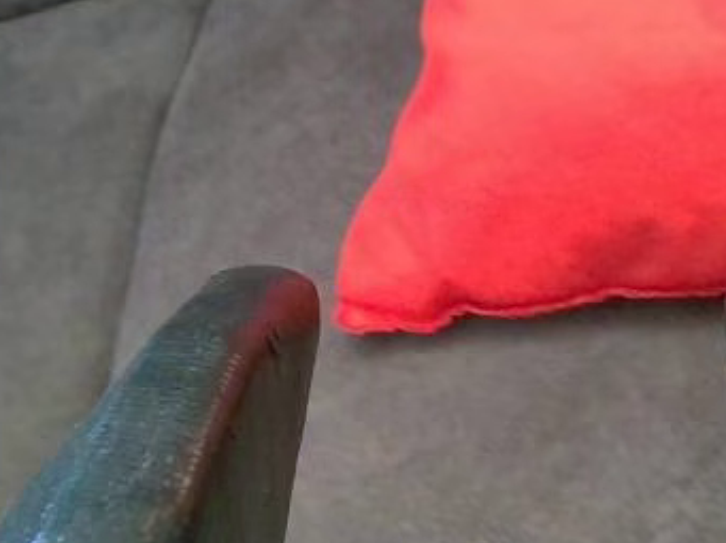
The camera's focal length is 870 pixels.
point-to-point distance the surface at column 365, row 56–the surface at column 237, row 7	129 mm
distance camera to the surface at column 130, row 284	426 mm
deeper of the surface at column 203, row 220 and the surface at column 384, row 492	the surface at column 203, row 220
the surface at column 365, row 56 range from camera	446 mm
